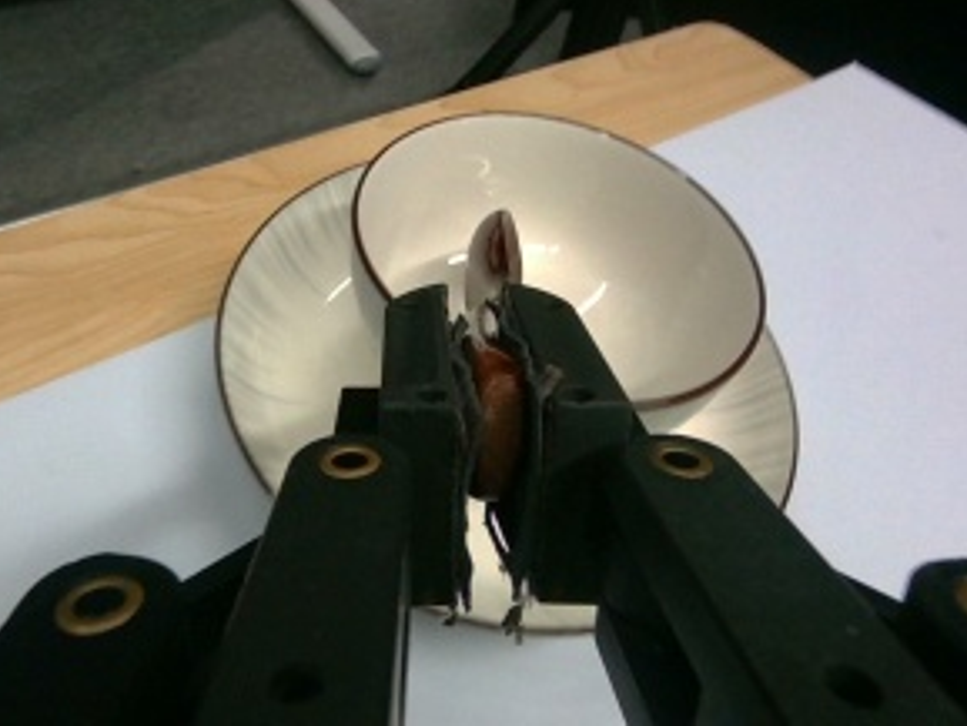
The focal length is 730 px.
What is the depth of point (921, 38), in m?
0.82
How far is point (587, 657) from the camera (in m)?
0.20
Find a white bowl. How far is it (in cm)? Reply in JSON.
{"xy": [634, 245], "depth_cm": 23.2}
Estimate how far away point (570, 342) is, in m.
0.09
